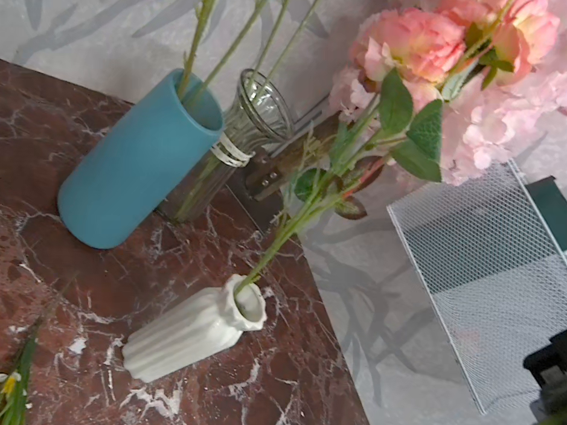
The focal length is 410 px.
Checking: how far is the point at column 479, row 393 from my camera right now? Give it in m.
0.690 m

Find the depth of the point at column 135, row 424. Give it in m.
0.408 m

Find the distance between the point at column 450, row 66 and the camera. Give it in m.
0.302 m

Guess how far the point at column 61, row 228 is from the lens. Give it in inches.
17.7 in

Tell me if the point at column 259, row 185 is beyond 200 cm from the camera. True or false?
false

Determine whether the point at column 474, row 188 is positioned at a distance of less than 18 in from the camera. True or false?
false

